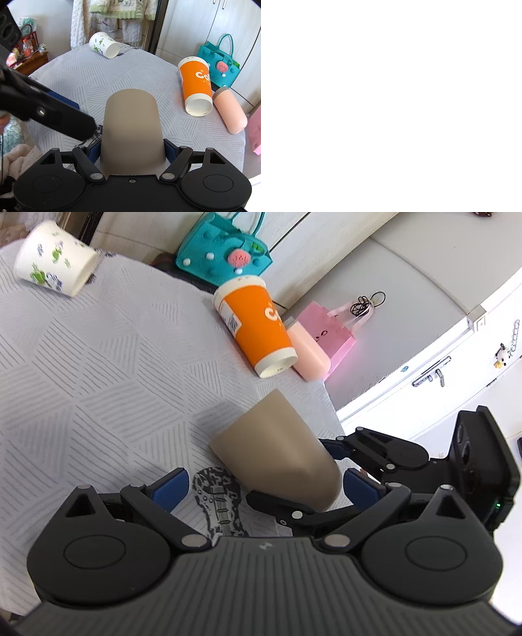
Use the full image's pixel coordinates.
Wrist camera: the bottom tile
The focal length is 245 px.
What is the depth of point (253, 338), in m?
0.30
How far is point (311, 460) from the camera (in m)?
0.18
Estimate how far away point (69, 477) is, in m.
0.11
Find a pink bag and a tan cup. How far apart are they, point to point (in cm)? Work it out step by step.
Pink bag: at (330, 333), depth ≈ 97.4 cm
Tan cup: at (277, 450), depth ≈ 17.1 cm
Offset across the image ≈ 45.8 cm
Depth offset = 97.4 − 17.1 = 80.3 cm
Straight-line distance = √(offset across the image² + depth offset²) = √(45.8² + 80.3²) = 92.4 cm
